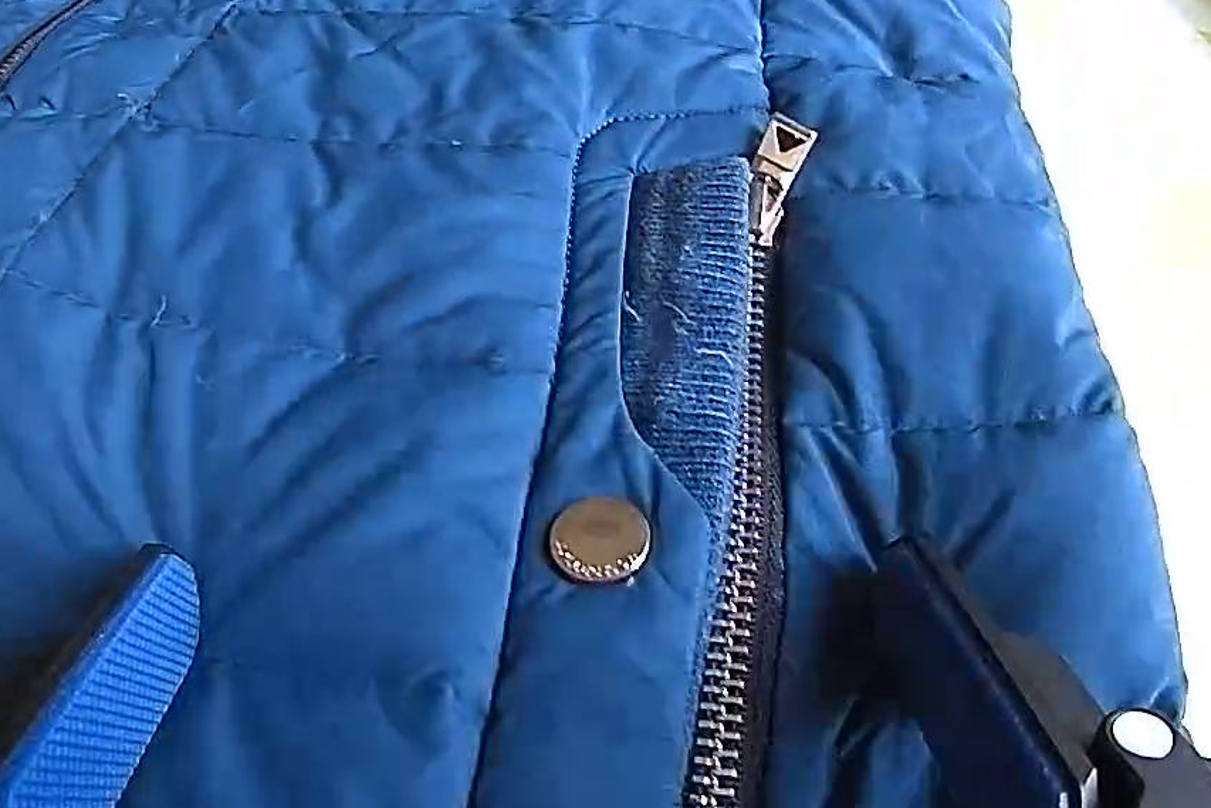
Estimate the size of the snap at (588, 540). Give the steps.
Real size ≈ 1.3 cm
Endpoints: (545, 540), (652, 540)
Size in the image = 652 - 545 = 107 px
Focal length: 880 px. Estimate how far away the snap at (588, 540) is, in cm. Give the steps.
Distance = focal length · real size / size in the image = 880 · 1.3 / 107 = 10.7 cm
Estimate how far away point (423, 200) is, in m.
0.148
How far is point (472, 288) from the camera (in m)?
0.135
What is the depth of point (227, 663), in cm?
9.9
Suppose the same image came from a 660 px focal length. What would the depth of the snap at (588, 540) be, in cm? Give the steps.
Distance = focal length · real size / size in the image = 660 · 1.3 / 107 = 8.0 cm
